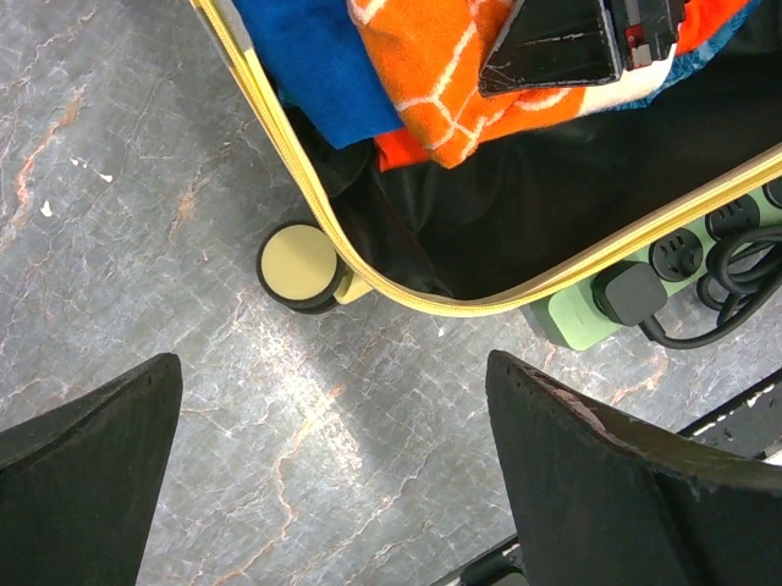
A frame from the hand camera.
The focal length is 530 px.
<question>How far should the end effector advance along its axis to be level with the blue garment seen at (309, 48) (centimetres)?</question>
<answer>20.5 centimetres.</answer>
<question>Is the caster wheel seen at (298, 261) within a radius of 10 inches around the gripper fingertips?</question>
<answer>yes</answer>
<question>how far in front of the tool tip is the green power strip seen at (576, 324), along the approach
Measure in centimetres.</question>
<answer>The green power strip seen at (576, 324): 12.7 centimetres.</answer>
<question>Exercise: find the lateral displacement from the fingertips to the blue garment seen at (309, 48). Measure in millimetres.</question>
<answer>It's 12 millimetres to the left.</answer>
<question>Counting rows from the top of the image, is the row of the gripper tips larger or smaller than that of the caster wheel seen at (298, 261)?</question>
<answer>The row number is larger for the gripper tips.</answer>
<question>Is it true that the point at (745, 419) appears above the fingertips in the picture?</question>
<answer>No.</answer>
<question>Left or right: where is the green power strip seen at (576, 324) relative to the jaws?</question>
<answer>Going by the photo, right.</answer>
